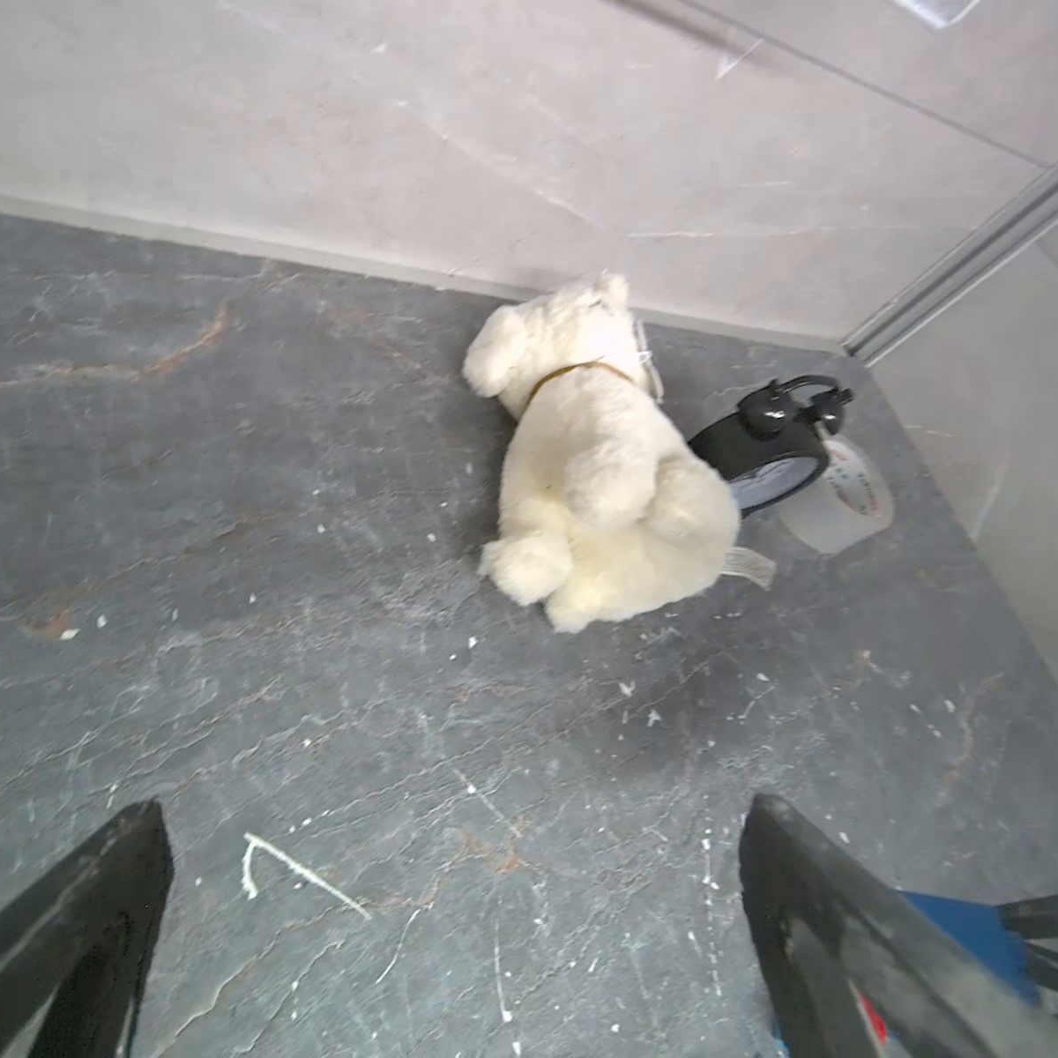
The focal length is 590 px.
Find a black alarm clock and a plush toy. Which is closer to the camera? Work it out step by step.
Black alarm clock: pixel (763, 446), depth ≈ 42.4 cm
Plush toy: pixel (622, 519), depth ≈ 31.5 cm
Compare the depths: 31.5 < 42.4
Answer: plush toy
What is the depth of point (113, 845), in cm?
8.2
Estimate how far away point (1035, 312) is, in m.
0.642
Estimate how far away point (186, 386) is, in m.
0.382
